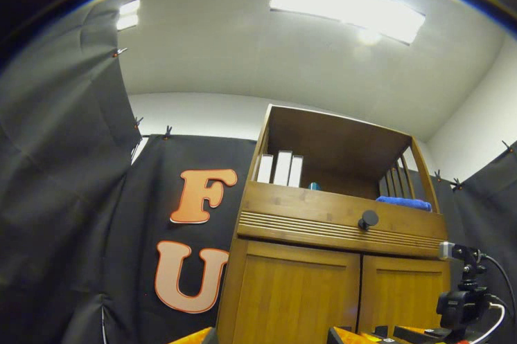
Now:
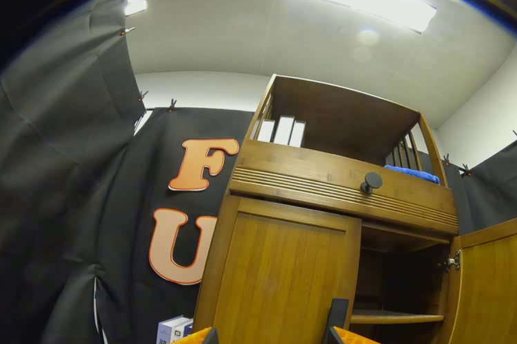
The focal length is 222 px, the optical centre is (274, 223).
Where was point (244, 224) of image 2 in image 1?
[253, 266]
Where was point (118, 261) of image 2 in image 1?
[124, 291]
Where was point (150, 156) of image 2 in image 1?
[149, 187]
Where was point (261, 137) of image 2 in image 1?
[261, 174]
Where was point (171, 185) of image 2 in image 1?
[173, 218]
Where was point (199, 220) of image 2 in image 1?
[202, 252]
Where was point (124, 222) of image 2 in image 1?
[128, 253]
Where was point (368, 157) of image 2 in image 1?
[362, 184]
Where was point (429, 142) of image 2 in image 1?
[420, 164]
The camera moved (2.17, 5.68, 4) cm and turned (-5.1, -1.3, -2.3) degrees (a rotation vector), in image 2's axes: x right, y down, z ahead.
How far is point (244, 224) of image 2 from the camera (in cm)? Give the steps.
In image 1: (253, 266)
Lens distortion: too large to triangulate
Depth ≈ 41.9 cm
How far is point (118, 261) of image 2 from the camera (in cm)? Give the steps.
In image 1: (124, 291)
Lens distortion: too large to triangulate
Depth ≈ 78.7 cm
